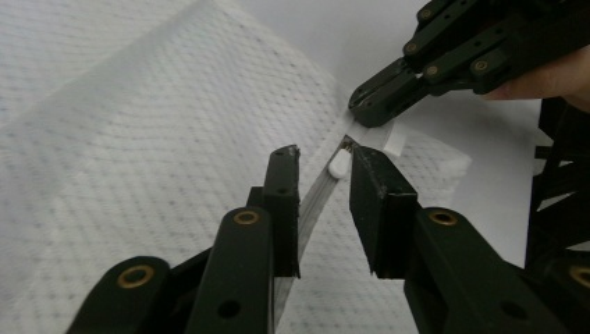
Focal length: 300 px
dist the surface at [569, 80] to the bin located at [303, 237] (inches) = Not in frame
